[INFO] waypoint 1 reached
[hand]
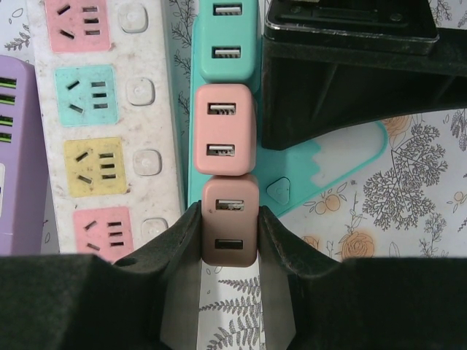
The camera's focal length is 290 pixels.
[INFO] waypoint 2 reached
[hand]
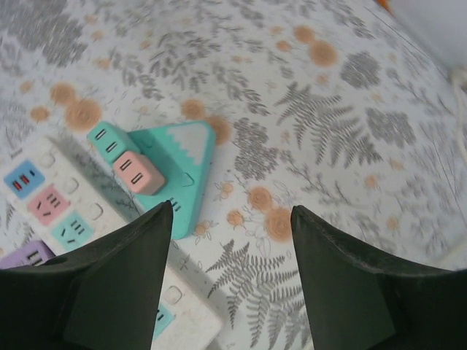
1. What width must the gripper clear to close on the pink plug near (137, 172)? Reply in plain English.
Something like 3.4 centimetres.
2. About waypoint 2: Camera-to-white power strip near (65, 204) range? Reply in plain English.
Close to 31.6 centimetres.
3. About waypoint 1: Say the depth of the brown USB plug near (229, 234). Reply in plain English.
The brown USB plug near (229, 234) sits about 12.6 centimetres away.
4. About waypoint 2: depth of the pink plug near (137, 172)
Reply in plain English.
Roughly 27.7 centimetres from the viewpoint.
